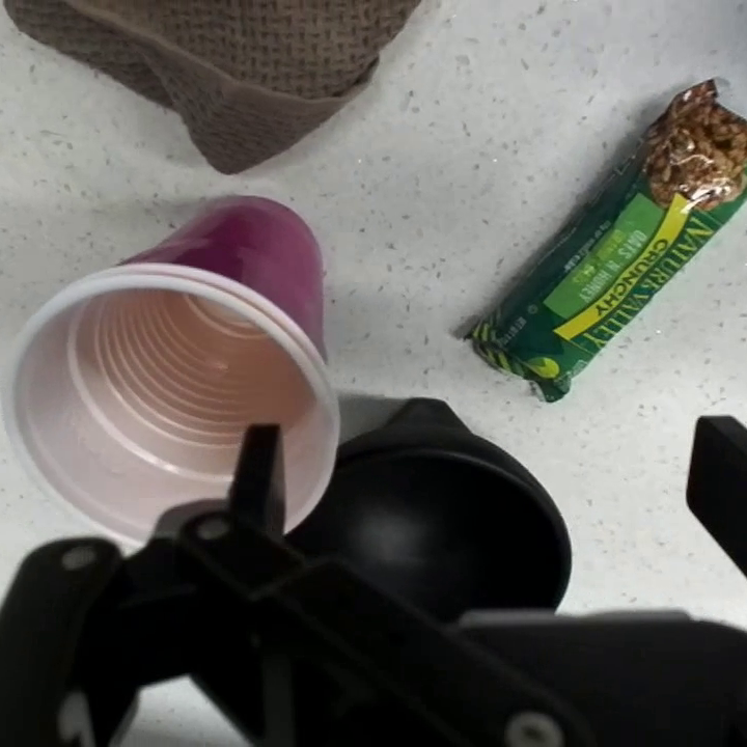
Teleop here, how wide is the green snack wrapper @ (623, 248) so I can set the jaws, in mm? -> Around 42 millimeters across.
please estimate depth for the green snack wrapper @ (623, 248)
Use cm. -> Approximately 27.5 centimeters.
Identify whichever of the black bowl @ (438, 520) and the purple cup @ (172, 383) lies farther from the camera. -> I'd go with the black bowl.
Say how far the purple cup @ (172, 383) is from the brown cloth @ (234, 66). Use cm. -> Around 10.4 centimeters.
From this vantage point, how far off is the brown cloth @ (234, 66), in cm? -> 23.9 centimeters, roughly.
